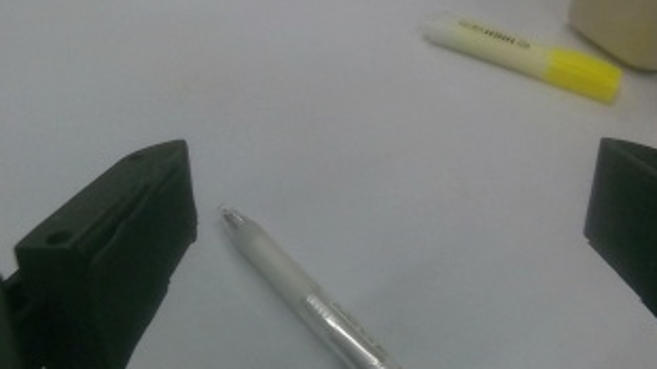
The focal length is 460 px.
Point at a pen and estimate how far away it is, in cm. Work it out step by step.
Location: (314, 308)
Endpoints: (299, 317), (323, 293)
Size in pixels = √((323 − 299)² + (317 − 293)²) = 34 px
True size ≈ 1.2 cm
Depth = focal length × true size ÷ size in pixels = 460 × 1.2 ÷ 34 = 16.2 cm
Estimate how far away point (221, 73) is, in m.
0.266
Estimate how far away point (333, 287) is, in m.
0.173
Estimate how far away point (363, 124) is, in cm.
24.0
